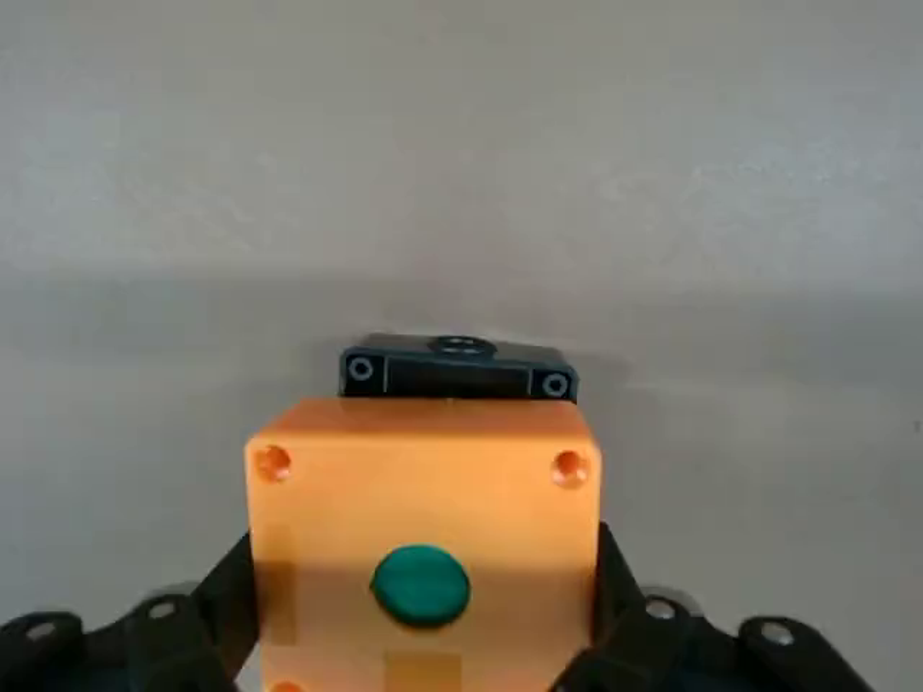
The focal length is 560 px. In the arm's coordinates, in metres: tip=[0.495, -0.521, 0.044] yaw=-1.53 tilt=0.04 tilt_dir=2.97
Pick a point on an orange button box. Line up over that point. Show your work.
Orange button box: at (421, 547)
Going straight down, the gripper lands at: (434, 535)
Gap right in the image: about 0.000 m
Gap up in the image: about 0.014 m, ignoring height (the point only appears below the landing spot because of the viewpoint)
Image right, in the arm's axes = (cos(yaw), sin(yaw)) = (cos(-1.53), sin(-1.53)) = (0.041, -0.999)
Image up, in the arm's axes = (-sin(yaw), cos(yaw)) = (0.999, 0.041)
Move = gap right * image right + gap up * image up = 0.000 * (0.041, -0.999) + 0.014 * (0.999, 0.041) = (0.014, 0.001) m
New position = tip + move = (0.495, -0.521) + (0.014, 0.001) = (0.509, -0.520) m
Length of the move = sqrt(0.014^2 + 0.001^2) = 0.014 m
Lined up to begin with (within 0.02 m)? 0.014 < 0.02, so yes
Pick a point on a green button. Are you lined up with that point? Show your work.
Green button: at (421, 583)
Going straight down, the gripper lands at: (434, 535)
Gap right in the image: about -0.001 m
Gap up in the image: about 0.005 m, ignoring height (the point only appears below the landing spot because of the viewpoint)
Image right, in the arm's axes = (cos(yaw), sin(yaw)) = (cos(-1.53), sin(-1.53)) = (0.041, -0.999)
Image up, in the arm's axes = (-sin(yaw), cos(yaw)) = (0.999, 0.041)
Move = gap right * image right + gap up * image up = -0.001 * (0.041, -0.999) + 0.005 * (0.999, 0.041) = (0.005, 0.001) m
New position = tip + move = (0.495, -0.521) + (0.005, 0.001) = (0.500, -0.520) m
Length of the move = sqrt(0.005^2 + 0.001^2) = 0.005 m
Lined up (within 0.02 m)? 0.005 < 0.02, so yes
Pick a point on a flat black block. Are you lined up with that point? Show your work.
Flat black block: at (457, 369)
Going straight down, the gripper lands at: (434, 535)
Gap right in the image: about 0.006 m
Gap up in the image: about 0.045 m
Image right, in the arm's axes = (cos(yaw), sin(yaw)) = (cos(-1.53), sin(-1.53)) = (0.041, -0.999)
Image up, in the arm's axes = (-sin(yaw), cos(yaw)) = (0.999, 0.041)
Move = gap right * image right + gap up * image up = 0.006 * (0.041, -0.999) + 0.045 * (0.999, 0.041) = (0.045, -0.004) m
New position = tip + move = (0.495, -0.521) + (0.045, -0.004) = (0.540, -0.525) m
Length of the move = sqrt(0.045^2 + (-0.004)^2) = 0.045 m
Lined up (within 0.02 m)? 0.045 >= 0.02, so no
